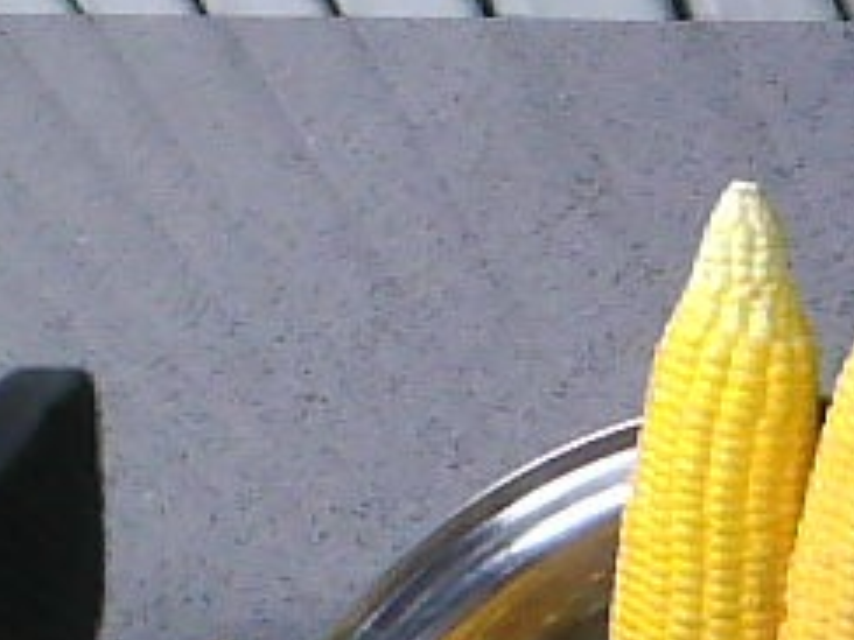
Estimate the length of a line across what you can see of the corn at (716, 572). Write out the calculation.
Actual size ≈ 3.7 cm
Endpoints: (621, 558), (780, 582)
Size in the image = sqrt((780 - 621)^2 + (582 - 558)^2) = 161 px
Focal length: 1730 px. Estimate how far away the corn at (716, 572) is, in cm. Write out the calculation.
Depth = focal length * actual size / size in the image = 1730 * 3.7 / 161 = 39.8 cm
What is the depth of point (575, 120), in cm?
81.1
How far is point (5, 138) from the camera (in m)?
1.060
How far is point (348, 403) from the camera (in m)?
0.724
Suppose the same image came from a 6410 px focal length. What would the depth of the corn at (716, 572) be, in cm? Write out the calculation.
Depth = focal length * actual size / size in the image = 6410 * 3.7 / 161 = 147.3 cm
